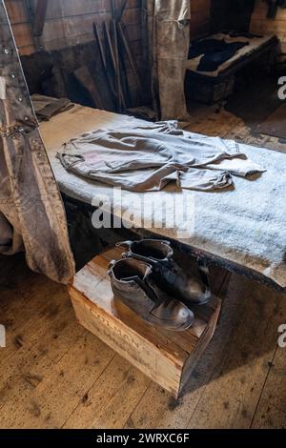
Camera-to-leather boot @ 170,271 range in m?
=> Roughly 1.00 m
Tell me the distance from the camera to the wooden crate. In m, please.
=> Roughly 0.97 m
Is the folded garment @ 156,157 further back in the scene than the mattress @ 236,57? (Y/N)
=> N
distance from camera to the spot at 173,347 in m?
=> Roughly 0.93 m
